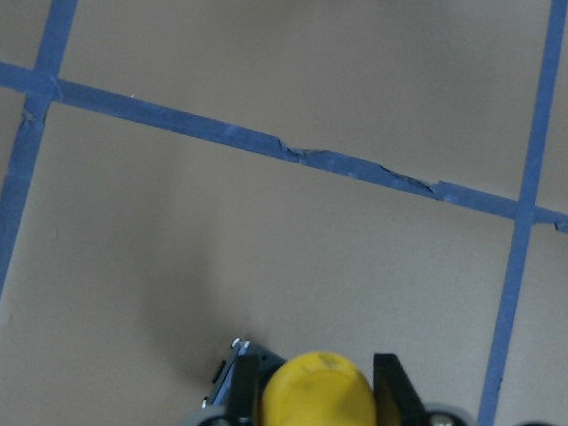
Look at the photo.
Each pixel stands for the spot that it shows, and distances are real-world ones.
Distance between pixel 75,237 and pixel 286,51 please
4.9 in.
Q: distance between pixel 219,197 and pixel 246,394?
4.1 in.
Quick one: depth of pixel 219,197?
8.5 in.
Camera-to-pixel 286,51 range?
8.8 in.
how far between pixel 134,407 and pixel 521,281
7.7 in.
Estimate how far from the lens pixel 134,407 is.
8.2 in.
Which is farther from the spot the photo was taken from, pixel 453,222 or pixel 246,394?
Pixel 453,222.
